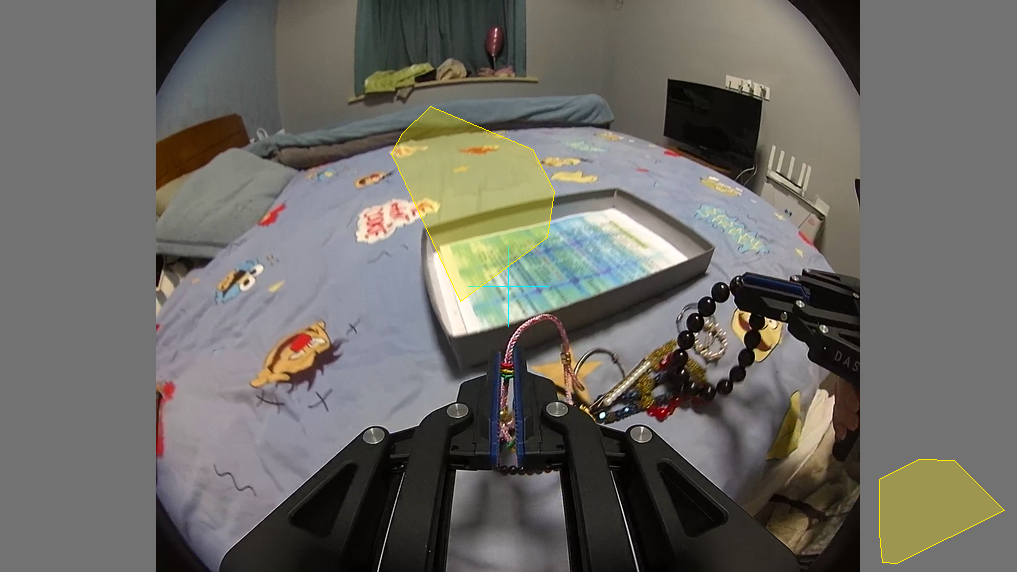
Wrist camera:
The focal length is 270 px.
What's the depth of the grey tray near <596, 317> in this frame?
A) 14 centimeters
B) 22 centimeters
B
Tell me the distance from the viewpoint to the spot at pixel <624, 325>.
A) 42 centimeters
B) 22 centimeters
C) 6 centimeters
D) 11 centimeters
B
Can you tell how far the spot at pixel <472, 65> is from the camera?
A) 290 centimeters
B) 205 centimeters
B
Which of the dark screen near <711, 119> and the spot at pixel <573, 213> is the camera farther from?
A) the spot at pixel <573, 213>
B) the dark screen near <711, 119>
B
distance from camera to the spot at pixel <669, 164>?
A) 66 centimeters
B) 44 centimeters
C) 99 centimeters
A
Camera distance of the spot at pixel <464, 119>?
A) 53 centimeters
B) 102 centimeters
B
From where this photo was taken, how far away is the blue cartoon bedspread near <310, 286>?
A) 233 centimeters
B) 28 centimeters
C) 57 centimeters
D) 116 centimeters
B
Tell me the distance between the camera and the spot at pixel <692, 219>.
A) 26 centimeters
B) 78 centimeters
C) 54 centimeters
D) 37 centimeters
D
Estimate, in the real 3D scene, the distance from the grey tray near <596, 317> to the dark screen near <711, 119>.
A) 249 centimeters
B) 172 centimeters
B
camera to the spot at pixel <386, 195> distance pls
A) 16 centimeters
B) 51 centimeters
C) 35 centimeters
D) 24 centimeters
B
